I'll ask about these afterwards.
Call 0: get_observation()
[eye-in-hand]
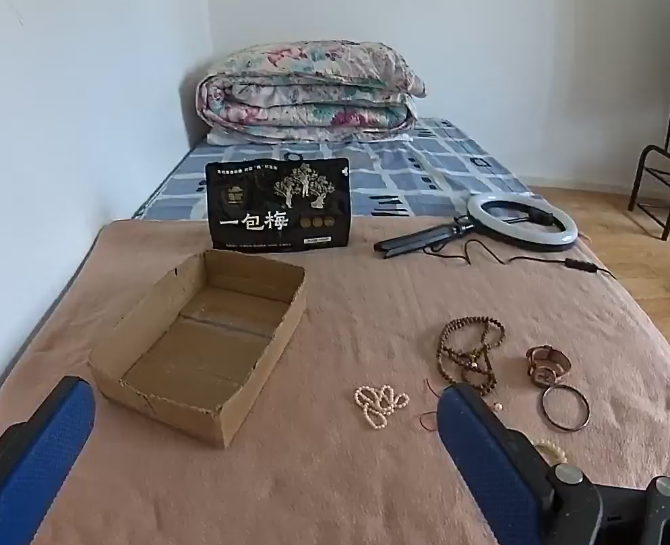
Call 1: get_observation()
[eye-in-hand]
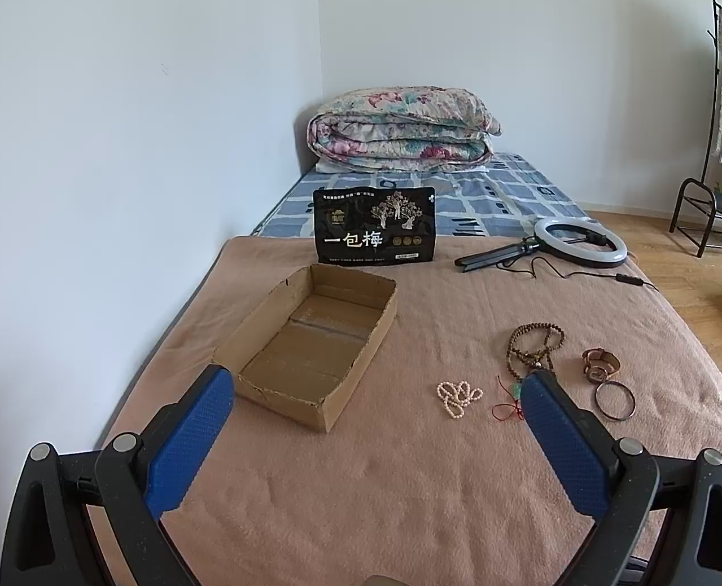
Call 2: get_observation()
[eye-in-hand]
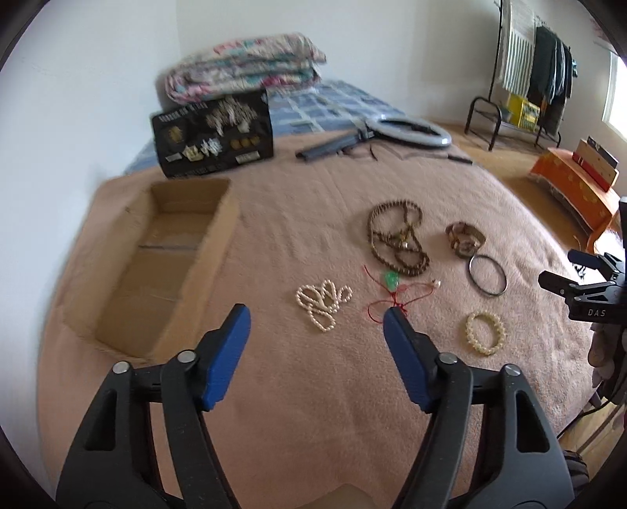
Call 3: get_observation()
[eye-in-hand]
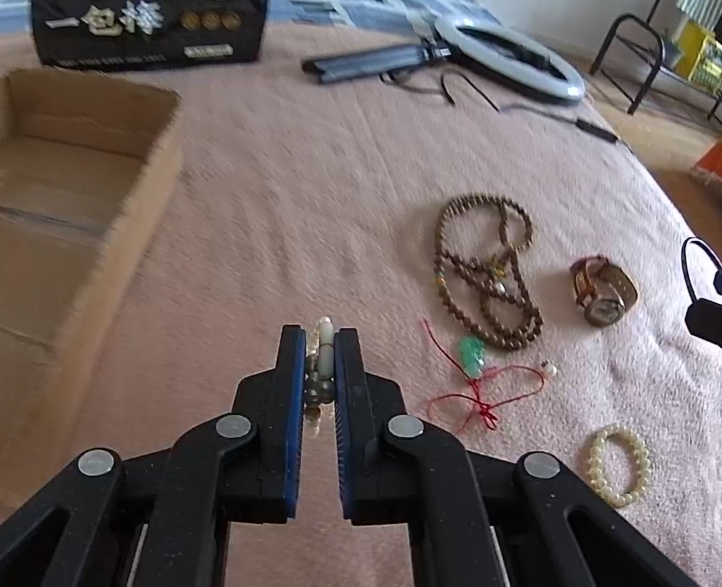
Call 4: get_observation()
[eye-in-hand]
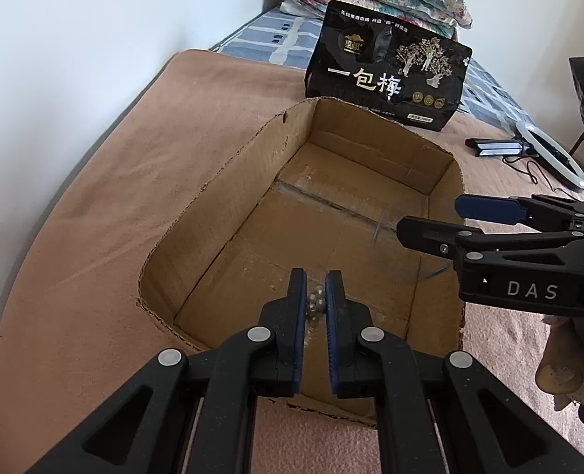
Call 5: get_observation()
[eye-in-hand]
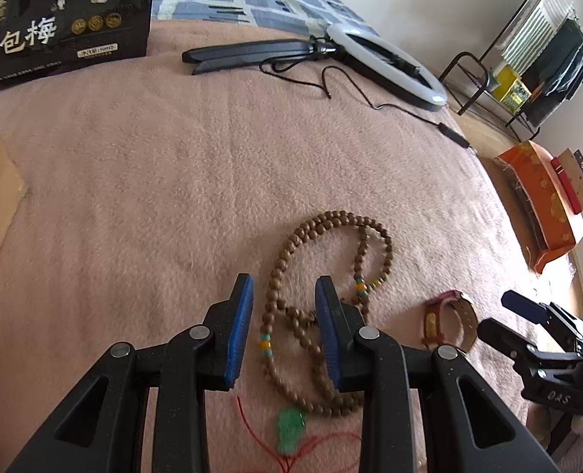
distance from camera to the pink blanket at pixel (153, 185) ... 154 mm.
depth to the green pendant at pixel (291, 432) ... 120 mm.
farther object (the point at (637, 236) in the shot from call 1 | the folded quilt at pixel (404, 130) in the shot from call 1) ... The point at (637, 236) in the shot from call 1.
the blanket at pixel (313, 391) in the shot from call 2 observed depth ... 189 mm.
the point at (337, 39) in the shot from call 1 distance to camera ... 1381 mm.
